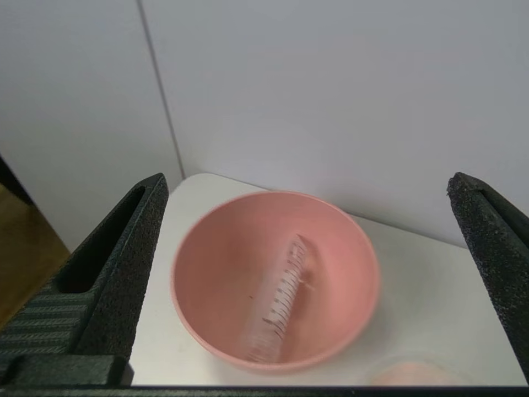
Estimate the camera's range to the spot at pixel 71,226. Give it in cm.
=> 76.1 cm
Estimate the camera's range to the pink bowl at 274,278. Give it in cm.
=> 28.4 cm
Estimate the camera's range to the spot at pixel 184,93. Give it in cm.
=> 37.3 cm
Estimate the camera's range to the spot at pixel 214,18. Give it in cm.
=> 30.2 cm
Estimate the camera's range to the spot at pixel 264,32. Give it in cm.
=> 29.3 cm
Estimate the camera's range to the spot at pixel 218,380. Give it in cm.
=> 28.5 cm
